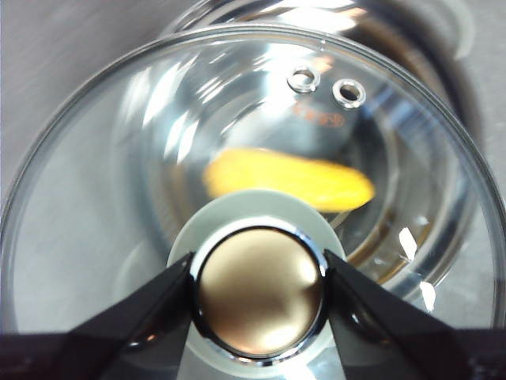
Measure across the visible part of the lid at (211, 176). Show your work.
Actual size ~ 23.6 cm
Opposite edges: (18, 179), (489, 174)
Size in the image = sqrt((489 - 18)**2 + (179 - 174)**2) = 471 px
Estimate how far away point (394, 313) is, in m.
0.085
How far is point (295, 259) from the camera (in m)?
0.107
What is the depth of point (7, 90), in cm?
37.0
